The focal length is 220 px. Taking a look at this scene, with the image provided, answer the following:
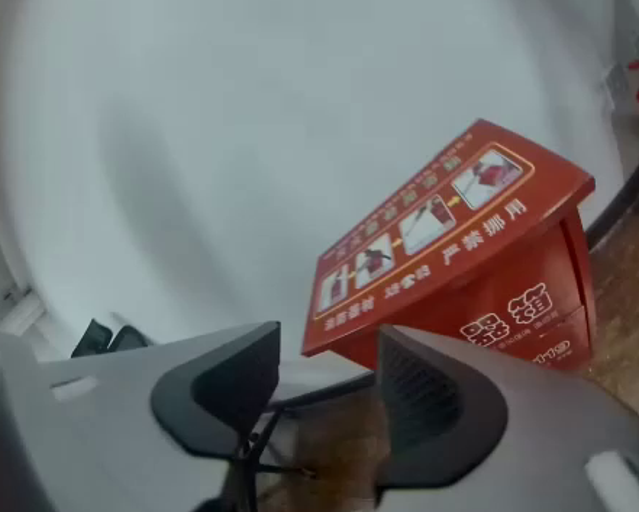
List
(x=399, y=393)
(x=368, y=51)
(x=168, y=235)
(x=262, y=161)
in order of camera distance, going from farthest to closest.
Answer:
(x=168, y=235) > (x=262, y=161) > (x=368, y=51) > (x=399, y=393)

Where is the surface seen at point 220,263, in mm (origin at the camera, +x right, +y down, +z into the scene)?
(-224, 20, 481)

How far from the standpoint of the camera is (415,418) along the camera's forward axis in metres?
0.070

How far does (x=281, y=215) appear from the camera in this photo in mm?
388

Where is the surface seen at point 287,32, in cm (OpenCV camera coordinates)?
(-5.0, -31.5, 21.7)

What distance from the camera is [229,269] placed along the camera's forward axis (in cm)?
48.5

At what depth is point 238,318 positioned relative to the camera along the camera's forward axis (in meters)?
0.574

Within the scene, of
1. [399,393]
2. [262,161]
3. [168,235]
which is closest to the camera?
[399,393]

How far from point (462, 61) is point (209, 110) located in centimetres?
41.0

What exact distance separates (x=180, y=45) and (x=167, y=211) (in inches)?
13.10

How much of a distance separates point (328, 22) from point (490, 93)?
0.258 m

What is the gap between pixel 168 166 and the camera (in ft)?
1.209

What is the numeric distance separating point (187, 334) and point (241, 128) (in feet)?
2.271

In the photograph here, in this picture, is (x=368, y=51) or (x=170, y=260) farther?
(x=170, y=260)

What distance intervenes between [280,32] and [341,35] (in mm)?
91

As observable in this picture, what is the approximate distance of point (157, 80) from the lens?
10.77 inches

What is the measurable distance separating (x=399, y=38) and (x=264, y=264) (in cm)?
46.1

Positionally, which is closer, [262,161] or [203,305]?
[262,161]

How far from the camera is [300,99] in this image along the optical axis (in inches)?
10.83

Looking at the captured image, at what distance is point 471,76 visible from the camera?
0.679ft

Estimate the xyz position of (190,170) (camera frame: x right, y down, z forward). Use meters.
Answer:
(-0.250, -0.157, 0.367)

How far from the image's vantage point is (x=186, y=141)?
0.335 metres

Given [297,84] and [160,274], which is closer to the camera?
[297,84]
